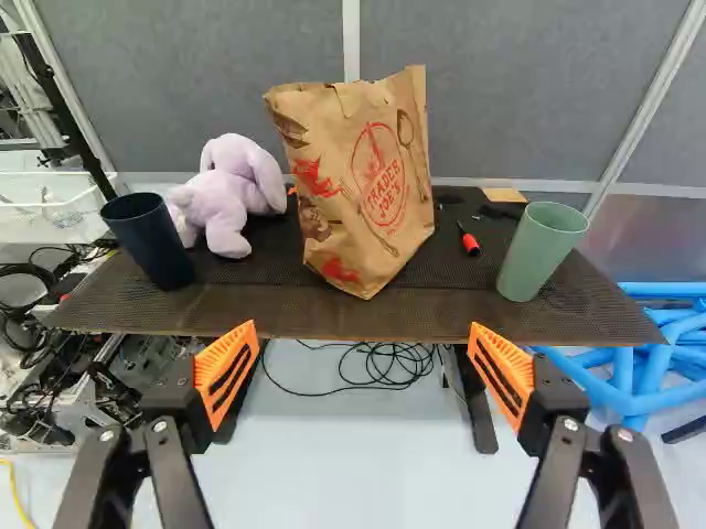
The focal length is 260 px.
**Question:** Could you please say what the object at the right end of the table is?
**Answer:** A green cup

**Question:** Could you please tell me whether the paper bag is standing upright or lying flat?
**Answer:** The paper bag is standing upright.

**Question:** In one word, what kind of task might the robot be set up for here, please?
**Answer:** Manipulation

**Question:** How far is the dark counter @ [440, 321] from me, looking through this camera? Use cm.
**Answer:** about 46.8 centimeters

